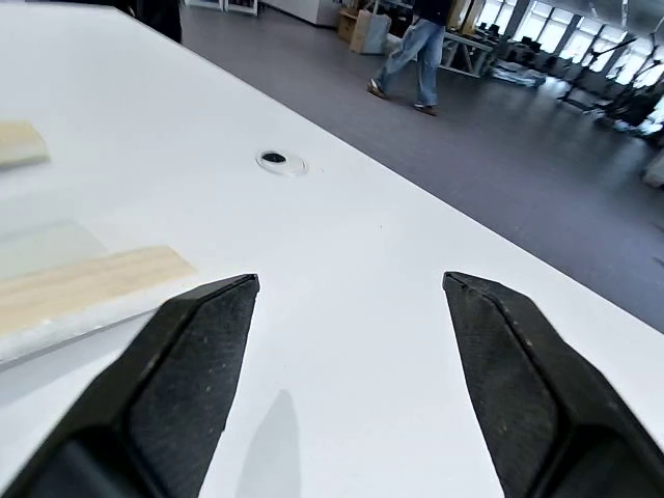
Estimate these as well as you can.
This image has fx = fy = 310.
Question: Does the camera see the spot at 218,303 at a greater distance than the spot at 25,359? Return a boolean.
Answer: false

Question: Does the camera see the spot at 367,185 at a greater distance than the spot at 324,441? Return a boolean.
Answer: true

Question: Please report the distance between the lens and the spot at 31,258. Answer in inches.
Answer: 8.0

